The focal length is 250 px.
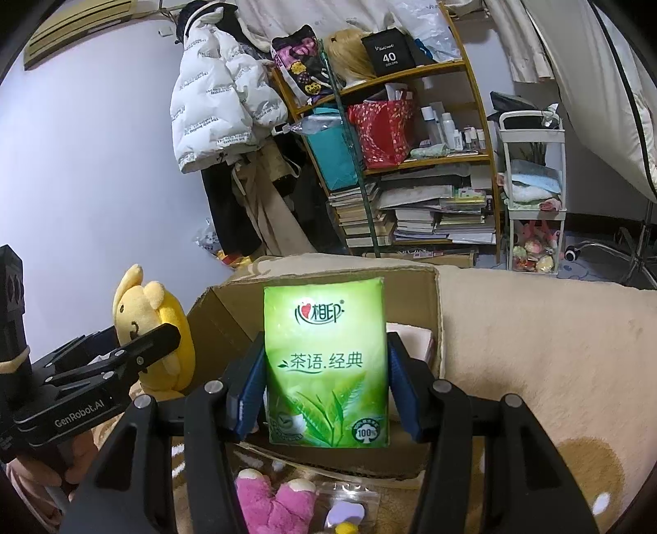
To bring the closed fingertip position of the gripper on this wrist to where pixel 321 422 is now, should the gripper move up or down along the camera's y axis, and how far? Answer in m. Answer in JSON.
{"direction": "down", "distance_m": 0.023}

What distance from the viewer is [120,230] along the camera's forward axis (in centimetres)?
87.9

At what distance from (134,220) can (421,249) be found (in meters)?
1.314

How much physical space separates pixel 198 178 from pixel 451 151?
3.829ft

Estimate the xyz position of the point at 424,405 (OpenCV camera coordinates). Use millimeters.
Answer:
(30, 41, 66)

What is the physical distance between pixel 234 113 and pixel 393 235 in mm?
778

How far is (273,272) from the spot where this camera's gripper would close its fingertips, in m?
0.399

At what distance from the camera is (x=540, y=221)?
2.427ft

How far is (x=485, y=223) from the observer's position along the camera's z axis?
80.7 centimetres

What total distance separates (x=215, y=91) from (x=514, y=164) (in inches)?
40.17

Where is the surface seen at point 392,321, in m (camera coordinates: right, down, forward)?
(0.057, 0.043, 0.217)

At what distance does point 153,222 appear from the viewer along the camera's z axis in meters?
0.998

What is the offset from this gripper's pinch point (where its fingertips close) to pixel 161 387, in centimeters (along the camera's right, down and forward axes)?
(-12.2, 4.7, 1.1)

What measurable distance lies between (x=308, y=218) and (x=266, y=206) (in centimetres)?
20.9

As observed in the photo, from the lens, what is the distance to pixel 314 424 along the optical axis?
8.9 centimetres

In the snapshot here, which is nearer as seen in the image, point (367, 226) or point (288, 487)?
point (288, 487)

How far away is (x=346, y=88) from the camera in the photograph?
2.392 feet

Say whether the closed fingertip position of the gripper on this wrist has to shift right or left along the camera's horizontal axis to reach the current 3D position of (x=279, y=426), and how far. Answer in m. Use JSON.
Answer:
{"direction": "left", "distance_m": 0.021}

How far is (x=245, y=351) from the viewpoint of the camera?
31.4cm

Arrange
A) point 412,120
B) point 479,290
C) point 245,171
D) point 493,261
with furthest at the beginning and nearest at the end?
1. point 245,171
2. point 493,261
3. point 412,120
4. point 479,290

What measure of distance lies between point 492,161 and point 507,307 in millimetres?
633

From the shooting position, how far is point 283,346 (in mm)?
99

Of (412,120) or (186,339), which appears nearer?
(186,339)

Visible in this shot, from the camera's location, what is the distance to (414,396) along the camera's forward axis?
0.070 m

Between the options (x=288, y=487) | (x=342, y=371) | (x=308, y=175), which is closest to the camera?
(x=342, y=371)

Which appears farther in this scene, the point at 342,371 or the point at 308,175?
the point at 308,175

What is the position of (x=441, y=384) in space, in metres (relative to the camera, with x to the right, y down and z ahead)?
(0.037, 0.037, 0.072)
